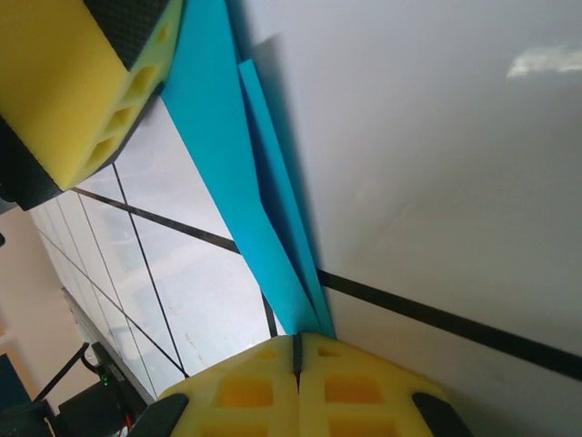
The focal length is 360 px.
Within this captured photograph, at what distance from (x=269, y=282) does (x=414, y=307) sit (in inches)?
1.59

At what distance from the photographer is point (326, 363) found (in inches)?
2.90

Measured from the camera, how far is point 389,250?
64 mm

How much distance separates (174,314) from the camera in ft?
0.58

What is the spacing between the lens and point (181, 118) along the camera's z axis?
0.10 metres

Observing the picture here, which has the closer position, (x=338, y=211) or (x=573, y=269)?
(x=573, y=269)

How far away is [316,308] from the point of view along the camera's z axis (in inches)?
3.32

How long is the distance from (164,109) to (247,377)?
3.16 inches

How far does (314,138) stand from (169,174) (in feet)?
0.23

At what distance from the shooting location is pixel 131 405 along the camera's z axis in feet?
1.33

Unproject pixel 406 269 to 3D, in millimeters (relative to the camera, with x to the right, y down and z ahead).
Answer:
(21, 8, 63)

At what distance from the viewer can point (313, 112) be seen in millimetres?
66

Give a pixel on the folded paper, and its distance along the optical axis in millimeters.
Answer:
(246, 172), 83 millimeters

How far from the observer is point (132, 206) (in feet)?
0.54

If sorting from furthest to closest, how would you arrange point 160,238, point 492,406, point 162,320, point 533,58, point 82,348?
point 82,348, point 162,320, point 160,238, point 492,406, point 533,58

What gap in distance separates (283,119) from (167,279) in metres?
0.12

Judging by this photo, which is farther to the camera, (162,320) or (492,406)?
(162,320)

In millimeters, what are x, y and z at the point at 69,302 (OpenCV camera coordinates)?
(-385, 140, 621)
